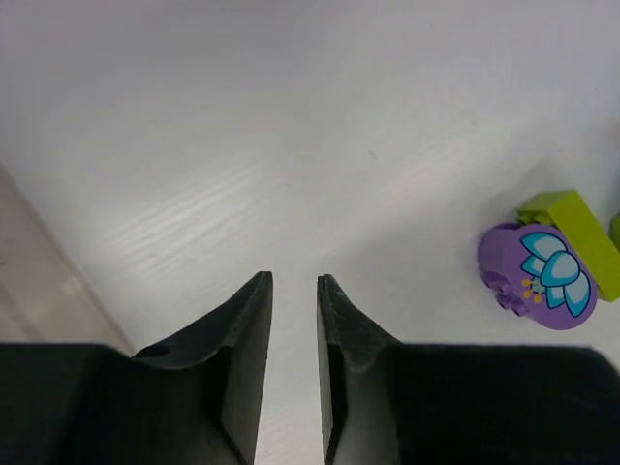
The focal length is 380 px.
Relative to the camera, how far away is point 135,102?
0.23 metres

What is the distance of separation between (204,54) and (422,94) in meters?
0.13

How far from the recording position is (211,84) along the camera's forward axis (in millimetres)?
228

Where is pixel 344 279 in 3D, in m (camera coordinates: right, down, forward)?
(0.024, 0.025, 0.234)

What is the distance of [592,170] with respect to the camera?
0.23 meters

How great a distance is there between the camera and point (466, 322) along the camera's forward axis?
9.26 inches

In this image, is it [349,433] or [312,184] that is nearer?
[349,433]

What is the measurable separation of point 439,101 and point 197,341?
20.7 centimetres

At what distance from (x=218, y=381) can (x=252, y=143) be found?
0.598ft

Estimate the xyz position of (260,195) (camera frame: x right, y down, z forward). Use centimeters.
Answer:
(-2.8, -2.6, 23.2)

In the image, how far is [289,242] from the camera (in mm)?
233

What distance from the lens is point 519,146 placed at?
0.23m

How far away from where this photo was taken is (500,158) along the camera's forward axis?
0.23 m

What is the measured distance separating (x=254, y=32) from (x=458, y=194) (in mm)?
157

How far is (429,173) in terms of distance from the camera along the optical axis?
23.0cm

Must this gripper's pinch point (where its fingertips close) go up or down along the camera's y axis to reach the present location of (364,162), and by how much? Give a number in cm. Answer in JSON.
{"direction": "up", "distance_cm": 6.3}

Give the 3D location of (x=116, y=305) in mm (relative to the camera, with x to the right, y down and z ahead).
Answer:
(-119, 42, 237)

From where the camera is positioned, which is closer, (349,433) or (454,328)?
(349,433)

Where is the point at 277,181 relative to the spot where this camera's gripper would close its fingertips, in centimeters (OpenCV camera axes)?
(-1.2, -5.1, 8.2)

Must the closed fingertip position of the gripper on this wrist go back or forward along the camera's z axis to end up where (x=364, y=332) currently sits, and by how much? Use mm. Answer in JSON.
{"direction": "back", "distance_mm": 62}

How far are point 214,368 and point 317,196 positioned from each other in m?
0.17

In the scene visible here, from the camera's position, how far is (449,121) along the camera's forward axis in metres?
0.23

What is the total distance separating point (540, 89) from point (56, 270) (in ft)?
1.04

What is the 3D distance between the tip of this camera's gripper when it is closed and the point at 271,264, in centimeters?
8.6

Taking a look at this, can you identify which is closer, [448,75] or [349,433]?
[349,433]
